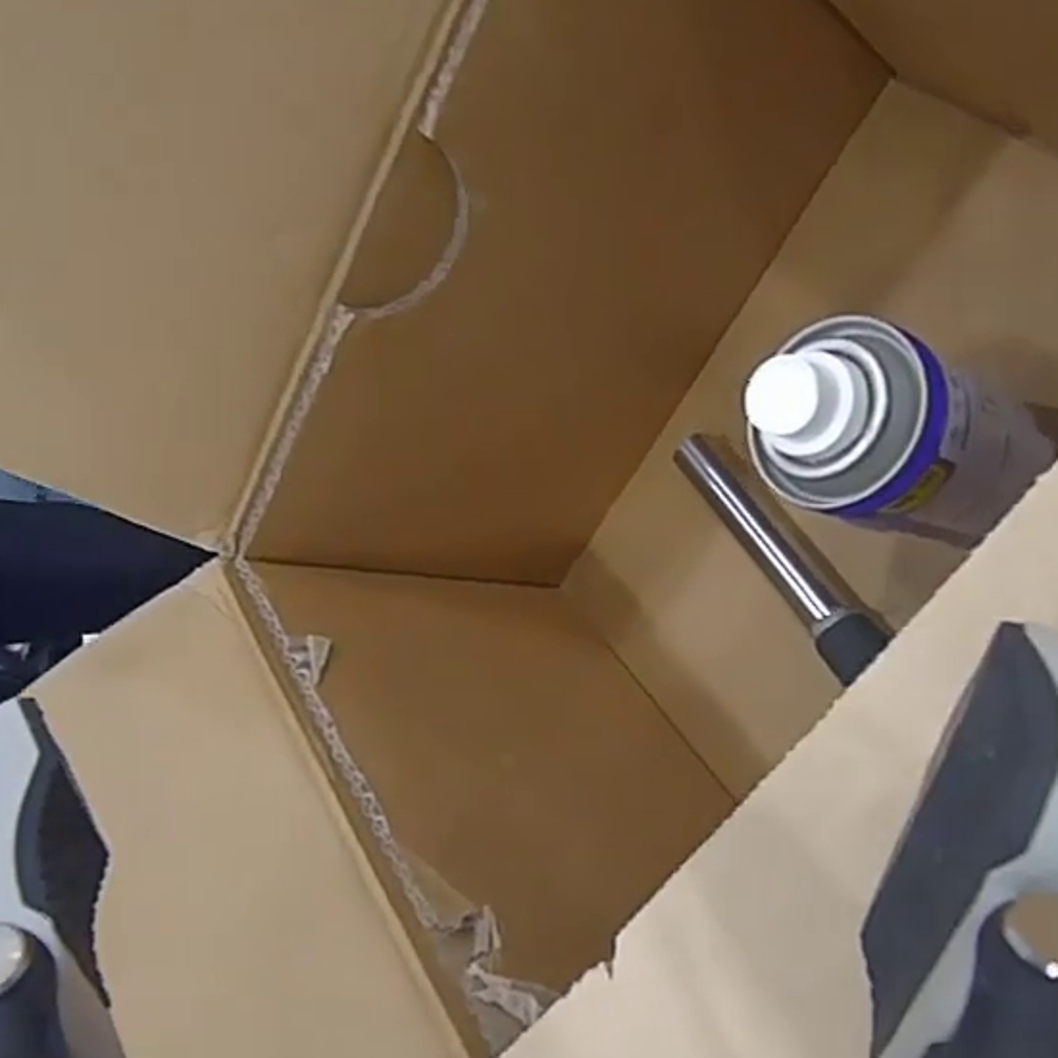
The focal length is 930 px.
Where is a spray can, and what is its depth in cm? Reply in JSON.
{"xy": [862, 424], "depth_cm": 18.6}
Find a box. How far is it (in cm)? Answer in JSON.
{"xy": [460, 77], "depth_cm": 23.6}
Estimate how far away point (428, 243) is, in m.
0.27
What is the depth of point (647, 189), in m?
0.29
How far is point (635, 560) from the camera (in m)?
0.38
